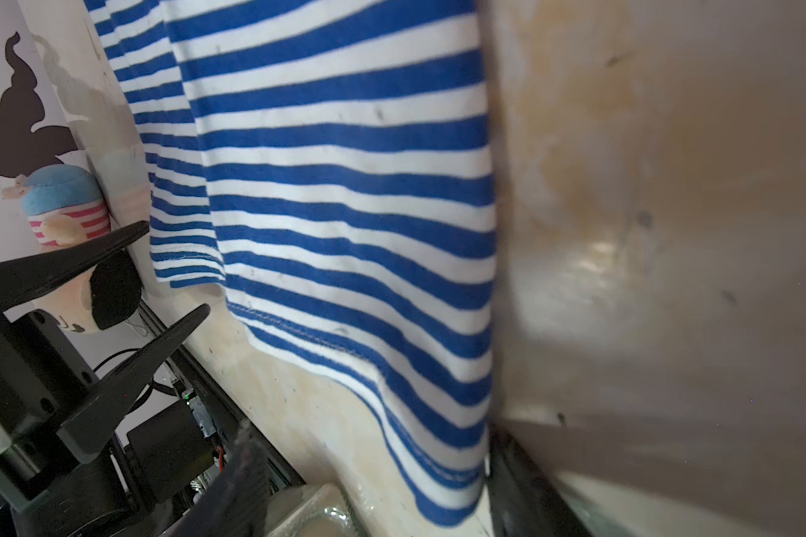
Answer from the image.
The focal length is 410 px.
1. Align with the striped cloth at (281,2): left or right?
The striped cloth at (281,2)? left.
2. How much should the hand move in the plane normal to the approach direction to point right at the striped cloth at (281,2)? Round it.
It's 2 cm left and 9 cm up in the gripper's frame.
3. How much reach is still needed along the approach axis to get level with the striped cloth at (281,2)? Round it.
The striped cloth at (281,2): 3 cm.
